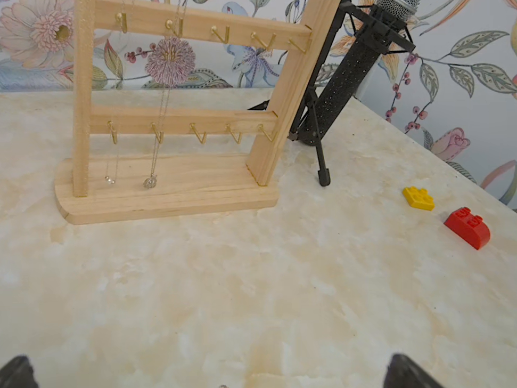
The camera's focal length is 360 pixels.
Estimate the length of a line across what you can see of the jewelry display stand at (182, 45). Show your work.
Real size ≈ 22.1 cm
Edge pixels: (74, 38), (318, 55)
Apparent size = √((318 - 74)² + (55 - 38)²) = 245 px
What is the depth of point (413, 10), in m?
0.449
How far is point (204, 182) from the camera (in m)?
0.411
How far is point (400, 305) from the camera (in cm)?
35.5
